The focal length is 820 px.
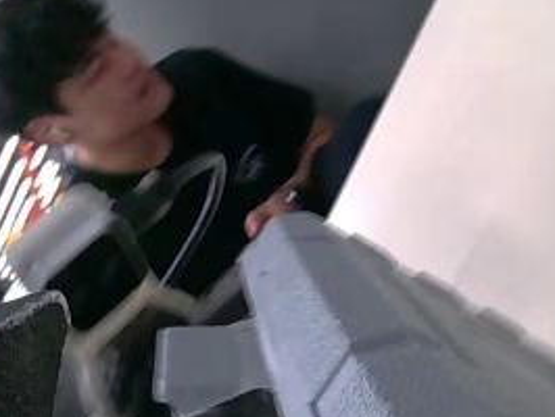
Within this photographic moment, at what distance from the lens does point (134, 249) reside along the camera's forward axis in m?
0.322

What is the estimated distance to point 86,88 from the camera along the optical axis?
3.396 ft

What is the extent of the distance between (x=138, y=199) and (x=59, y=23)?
0.735 m

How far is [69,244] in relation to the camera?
12.23 inches

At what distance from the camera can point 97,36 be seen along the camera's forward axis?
1034 millimetres

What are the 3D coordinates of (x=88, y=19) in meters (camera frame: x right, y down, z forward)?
(-0.235, -0.232, 1.022)

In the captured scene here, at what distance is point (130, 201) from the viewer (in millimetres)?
330

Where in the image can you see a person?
(130, 140)

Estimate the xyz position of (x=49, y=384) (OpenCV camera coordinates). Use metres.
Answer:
(-0.027, 0.021, 0.096)

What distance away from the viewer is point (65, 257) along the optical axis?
0.307 metres

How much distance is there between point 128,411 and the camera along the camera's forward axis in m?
0.313

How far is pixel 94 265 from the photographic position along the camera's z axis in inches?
12.33
